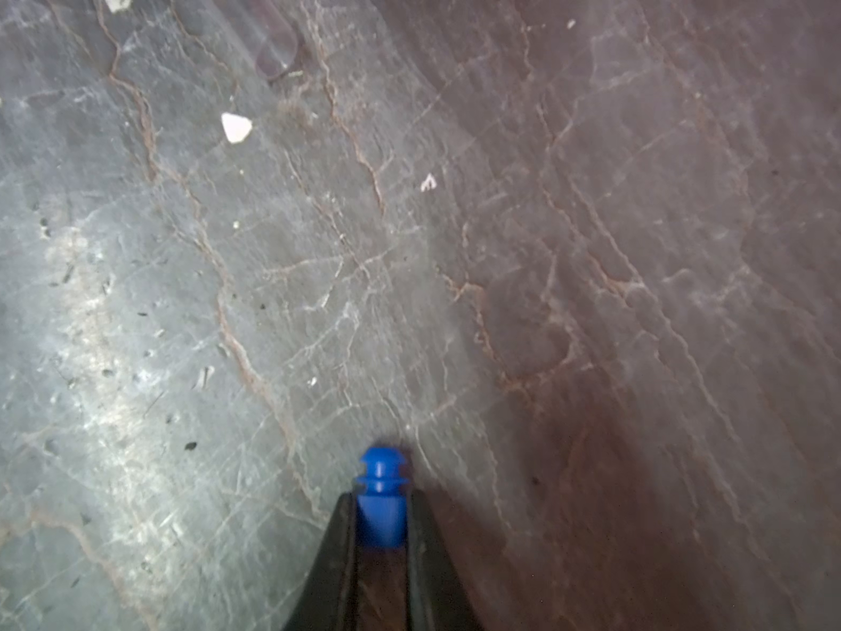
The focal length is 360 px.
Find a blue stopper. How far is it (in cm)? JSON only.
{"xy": [382, 500], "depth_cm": 8.8}
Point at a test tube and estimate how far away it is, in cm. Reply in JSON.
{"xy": [254, 21], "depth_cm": 11.1}
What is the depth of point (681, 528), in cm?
11.3
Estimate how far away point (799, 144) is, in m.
0.138
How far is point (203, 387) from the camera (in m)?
0.097
